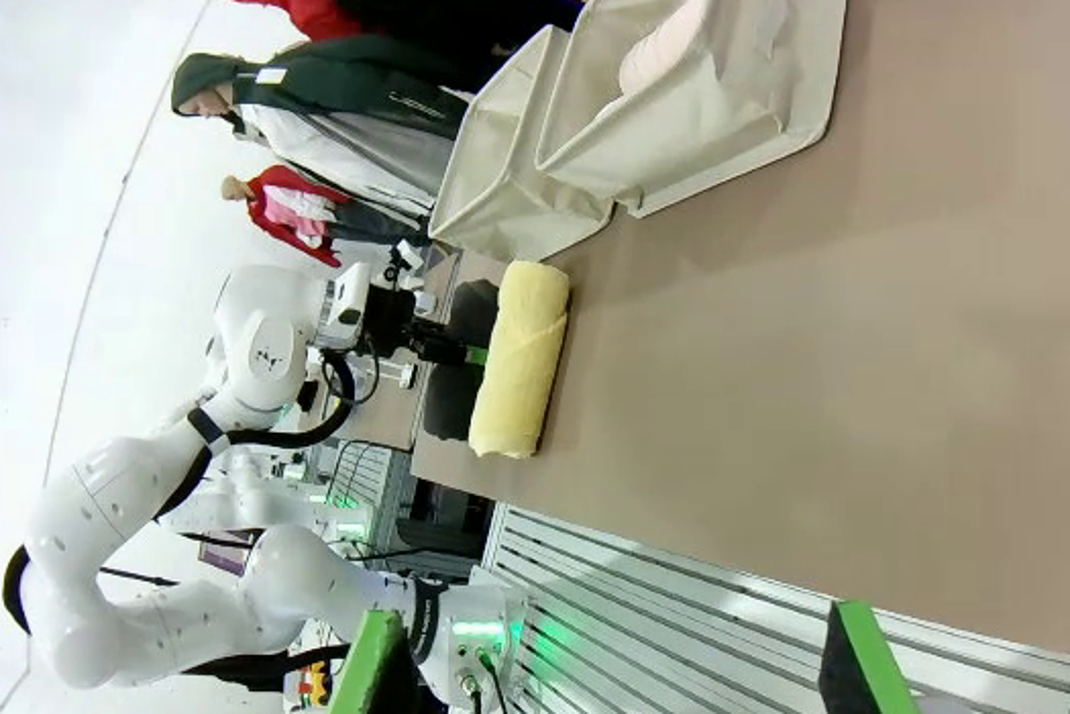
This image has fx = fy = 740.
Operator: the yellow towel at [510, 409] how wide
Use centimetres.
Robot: 7.5
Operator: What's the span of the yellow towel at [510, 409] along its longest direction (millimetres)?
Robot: 215
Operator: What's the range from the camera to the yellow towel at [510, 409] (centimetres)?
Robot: 77.7
